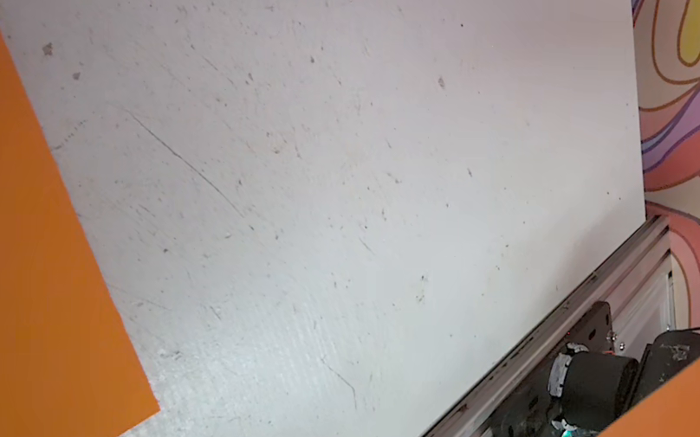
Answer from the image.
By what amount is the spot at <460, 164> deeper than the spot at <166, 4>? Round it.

Something like 11 cm.

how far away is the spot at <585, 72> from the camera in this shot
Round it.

It's roughly 49 cm from the lens.

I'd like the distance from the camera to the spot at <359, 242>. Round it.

Its depth is about 32 cm.

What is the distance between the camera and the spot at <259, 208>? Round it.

Maybe 28 cm.

